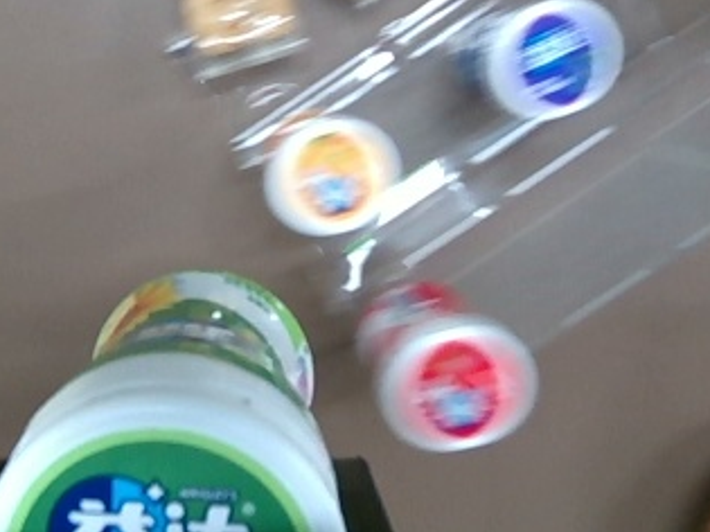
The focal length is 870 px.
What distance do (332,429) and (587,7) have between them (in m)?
0.338

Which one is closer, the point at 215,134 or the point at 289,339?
the point at 289,339

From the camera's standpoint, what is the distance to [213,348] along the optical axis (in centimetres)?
15.0

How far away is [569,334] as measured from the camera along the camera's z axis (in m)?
0.633

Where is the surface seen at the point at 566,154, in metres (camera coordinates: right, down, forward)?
(0.140, -0.076, 0.601)

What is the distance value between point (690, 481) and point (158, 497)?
0.621 m

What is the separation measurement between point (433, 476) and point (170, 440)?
0.539 m

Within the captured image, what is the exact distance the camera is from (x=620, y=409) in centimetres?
65.1

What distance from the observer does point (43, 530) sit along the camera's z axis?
0.401ft

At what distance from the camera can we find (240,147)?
56.5 cm

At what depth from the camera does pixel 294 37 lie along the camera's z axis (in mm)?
505

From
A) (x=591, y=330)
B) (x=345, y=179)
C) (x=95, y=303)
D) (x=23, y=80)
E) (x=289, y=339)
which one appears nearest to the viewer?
(x=289, y=339)

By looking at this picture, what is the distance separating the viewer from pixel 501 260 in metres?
0.611

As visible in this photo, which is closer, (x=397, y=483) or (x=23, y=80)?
(x=23, y=80)

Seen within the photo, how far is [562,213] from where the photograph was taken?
610 mm

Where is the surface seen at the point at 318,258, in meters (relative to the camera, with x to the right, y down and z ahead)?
(-0.026, -0.006, 0.591)

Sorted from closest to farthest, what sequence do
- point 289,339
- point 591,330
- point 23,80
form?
point 289,339
point 23,80
point 591,330

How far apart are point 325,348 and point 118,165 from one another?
0.188m

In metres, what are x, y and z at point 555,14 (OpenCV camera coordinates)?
(0.092, -0.117, 0.409)

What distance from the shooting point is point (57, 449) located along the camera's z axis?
121 millimetres

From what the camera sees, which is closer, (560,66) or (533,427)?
(560,66)

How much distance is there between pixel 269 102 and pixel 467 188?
0.145m

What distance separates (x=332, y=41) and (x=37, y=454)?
469 mm
